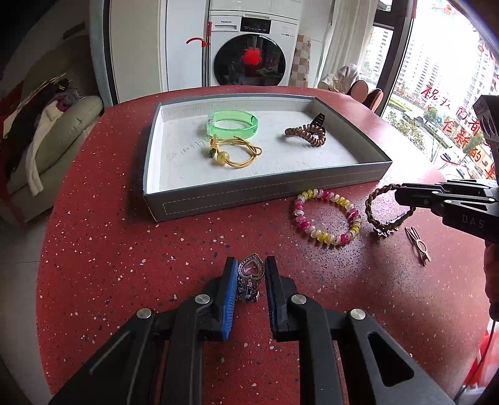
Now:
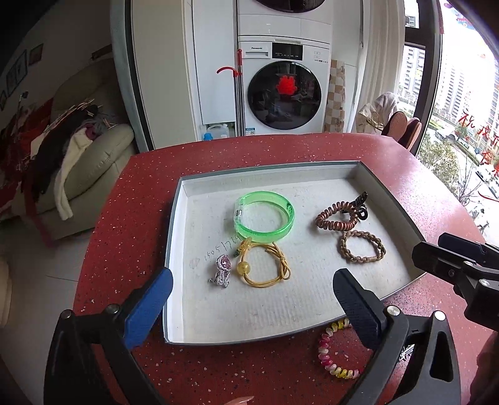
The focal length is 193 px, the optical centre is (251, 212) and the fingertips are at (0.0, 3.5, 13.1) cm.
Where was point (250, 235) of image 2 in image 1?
[221, 132]
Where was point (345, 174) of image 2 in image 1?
[303, 107]
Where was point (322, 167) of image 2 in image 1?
[284, 99]
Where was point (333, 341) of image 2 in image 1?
[307, 209]
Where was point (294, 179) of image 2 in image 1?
[259, 108]
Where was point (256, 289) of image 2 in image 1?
[229, 167]
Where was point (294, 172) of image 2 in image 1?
[258, 101]
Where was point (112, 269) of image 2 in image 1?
[91, 181]
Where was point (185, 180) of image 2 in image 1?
[163, 105]
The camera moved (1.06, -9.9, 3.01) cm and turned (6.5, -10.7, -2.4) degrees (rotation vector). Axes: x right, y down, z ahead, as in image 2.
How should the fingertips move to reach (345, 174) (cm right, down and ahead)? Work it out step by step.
Same point in image 1: (303, 107)
Lens distortion: too large to triangulate
Depth ≈ 29.5 cm
Right of the camera ≈ 16.0 cm
Down from the camera ≈ -6.5 cm
From the fingertips = (right, down, depth) − fingertips = (16.0, -6.5, 29.5) − (0.0, 3.5, 13.1) = (16.0, -10.0, 16.4) cm
Is that point where the fingertips would close? no
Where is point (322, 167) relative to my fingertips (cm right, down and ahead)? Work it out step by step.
Same point in image 1: (284, 99)
Lens distortion: too large to triangulate
Depth ≈ 28.0 cm
Right of the camera ≈ 11.1 cm
Down from the camera ≈ -7.0 cm
From the fingertips = (right, down, depth) − fingertips = (11.1, -7.0, 28.0) − (0.0, 3.5, 13.1) = (11.1, -10.5, 14.9) cm
Is that point where the fingertips would close? no
